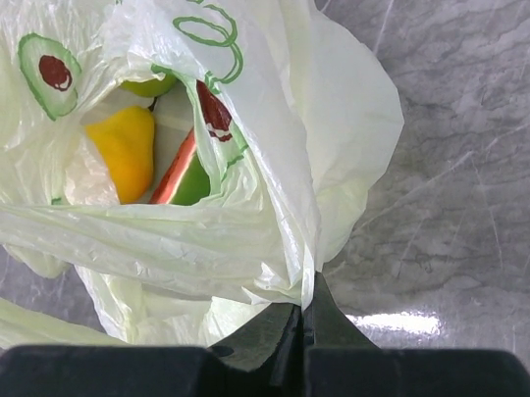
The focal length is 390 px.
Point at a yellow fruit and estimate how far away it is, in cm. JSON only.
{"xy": [123, 137], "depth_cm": 31.6}
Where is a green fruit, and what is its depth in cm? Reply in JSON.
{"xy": [155, 87], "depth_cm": 33.2}
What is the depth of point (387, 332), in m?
0.25
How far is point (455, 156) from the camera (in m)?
0.23
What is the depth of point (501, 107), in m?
0.21
